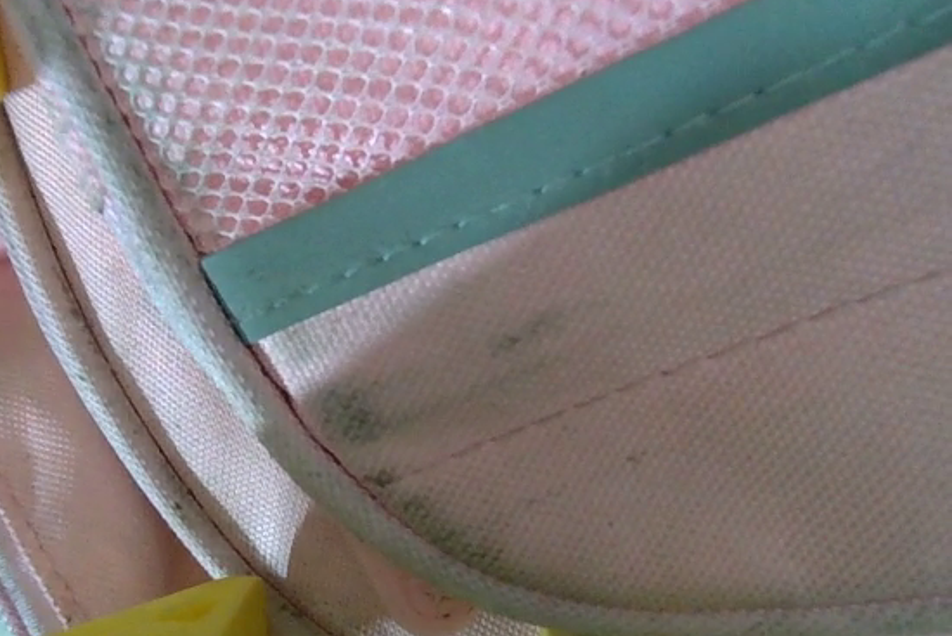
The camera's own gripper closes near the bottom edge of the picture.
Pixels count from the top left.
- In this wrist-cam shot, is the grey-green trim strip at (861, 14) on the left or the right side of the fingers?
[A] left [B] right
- [B]
